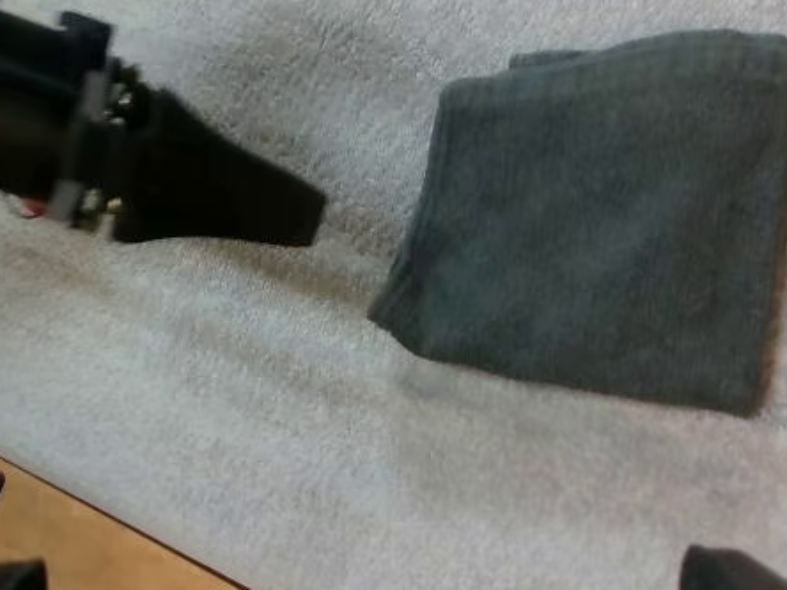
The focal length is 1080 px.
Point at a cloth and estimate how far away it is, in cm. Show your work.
Pixel: (594, 245)
Edges: (428, 174), (785, 229)
Apparent span = sqrt((785 - 428)^2 + (229 - 174)^2) = 361 px
Actual span ≈ 15.6 cm
Depth = focal length * actual span / apparent span = 1080 * 15.6 / 361 = 46.7 cm
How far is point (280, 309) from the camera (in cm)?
53.8
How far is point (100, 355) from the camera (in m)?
0.591
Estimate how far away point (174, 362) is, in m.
0.563
